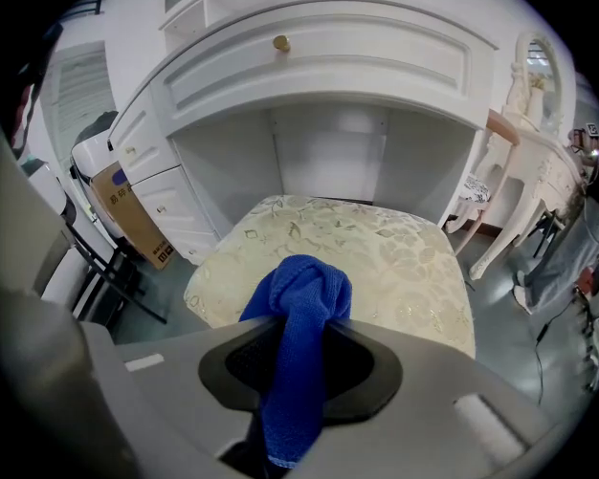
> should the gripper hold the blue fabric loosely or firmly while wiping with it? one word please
firmly
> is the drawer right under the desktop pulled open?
no, it's closed
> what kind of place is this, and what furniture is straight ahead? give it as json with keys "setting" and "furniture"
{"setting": "indoor room", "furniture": "white desk with drawers"}
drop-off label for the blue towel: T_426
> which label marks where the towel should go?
the towel should go to T_426.
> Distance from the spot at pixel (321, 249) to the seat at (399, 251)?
They're about 0.089 m apart.
